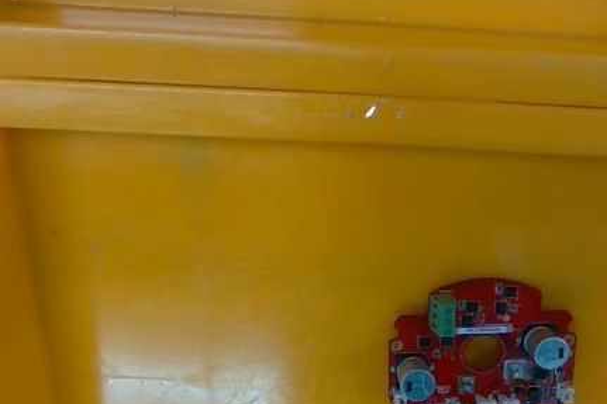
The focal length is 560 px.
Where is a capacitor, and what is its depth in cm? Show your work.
Location: (542, 345)
Edges: (529, 331), (563, 364)
Size in the image = sqrt((563 - 529)**2 + (364 - 331)**2) = 47 px
Physical size ~ 2.1 cm
Depth = focal length * physical size / size in the image = 560 * 2.1 / 47 = 25.0 cm
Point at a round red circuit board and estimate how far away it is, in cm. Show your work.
Location: (472, 368)
Edges: (389, 365), (573, 365)
Size in the image = 573 - 389 = 184 px
Physical size ~ 9.0 cm
Depth = focal length * physical size / size in the image = 560 * 9.0 / 184 = 27.4 cm
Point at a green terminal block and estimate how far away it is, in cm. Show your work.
Location: (442, 311)
Edges: (442, 294), (442, 335)
Size in the image = 335 - 294 = 41 px
Physical size ~ 1.9 cm
Depth = focal length * physical size / size in the image = 560 * 1.9 / 41 = 26.0 cm
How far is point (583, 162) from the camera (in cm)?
24.1
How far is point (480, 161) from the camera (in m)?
0.240
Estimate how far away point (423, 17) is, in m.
0.218
